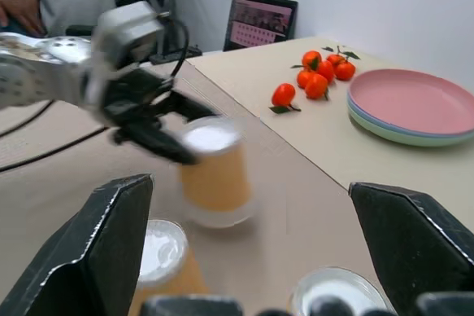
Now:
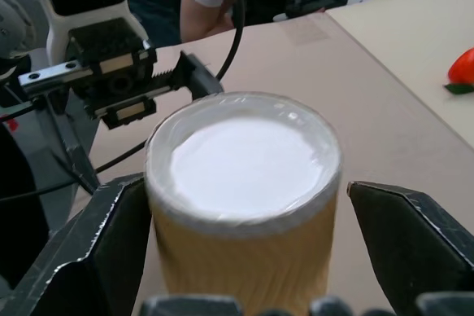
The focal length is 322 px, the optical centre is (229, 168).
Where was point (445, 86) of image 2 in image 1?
[270, 108]
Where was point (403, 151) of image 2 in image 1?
[249, 148]
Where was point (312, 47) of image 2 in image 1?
[178, 84]
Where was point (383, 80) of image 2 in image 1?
[232, 106]
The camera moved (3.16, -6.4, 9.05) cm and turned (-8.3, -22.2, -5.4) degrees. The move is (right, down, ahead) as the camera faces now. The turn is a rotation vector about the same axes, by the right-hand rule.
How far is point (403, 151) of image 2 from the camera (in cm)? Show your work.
In image 1: (249, 148)
Lens distortion: small
Without the rotation = (249, 148) rotated by (8.3, 22.2, 5.4) degrees = (391, 104)
Parallax in y = 104 - 151 = -47 px
Pixels from centre = 104 - 168 = -64 px
Depth = (focal length * move down - pixels from centre * move ahead) / parallax = (322 * (-6.4) - (-64) * 9.05) / (-47) = (-2060.8 - (-579.2)) / (-47) = -1481.6 / (-47) = 31.5 cm
